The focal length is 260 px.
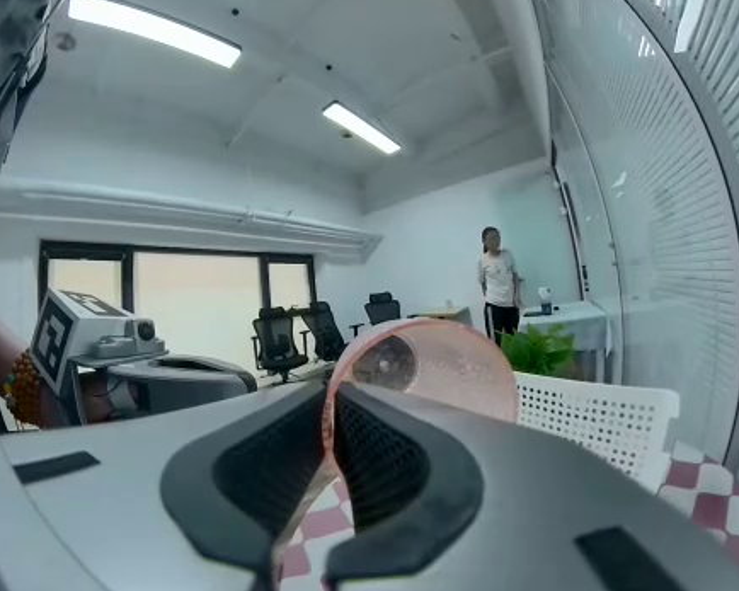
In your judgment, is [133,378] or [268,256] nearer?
[133,378]

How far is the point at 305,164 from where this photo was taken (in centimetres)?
360.0

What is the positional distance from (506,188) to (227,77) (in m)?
3.70

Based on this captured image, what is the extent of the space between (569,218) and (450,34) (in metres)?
2.52

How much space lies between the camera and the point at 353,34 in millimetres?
1714

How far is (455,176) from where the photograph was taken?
11.841 ft

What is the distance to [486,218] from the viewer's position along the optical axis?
3.41m

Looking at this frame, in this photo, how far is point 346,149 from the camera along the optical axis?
11.931 feet

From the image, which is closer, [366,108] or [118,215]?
[118,215]

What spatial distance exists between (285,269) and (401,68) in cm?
308.4

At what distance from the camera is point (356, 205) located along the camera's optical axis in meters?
4.53

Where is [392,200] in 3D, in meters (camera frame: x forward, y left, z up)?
(4.277, -0.423, 1.641)

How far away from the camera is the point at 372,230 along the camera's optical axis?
14.938ft

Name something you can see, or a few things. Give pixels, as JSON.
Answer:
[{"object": "cup", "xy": [450, 363]}, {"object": "basket", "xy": [595, 419]}]

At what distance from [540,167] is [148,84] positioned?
4772 millimetres

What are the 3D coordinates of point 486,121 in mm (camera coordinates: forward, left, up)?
(3209, -1821, 2507)

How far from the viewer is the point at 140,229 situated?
197.3 cm

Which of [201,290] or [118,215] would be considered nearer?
[118,215]
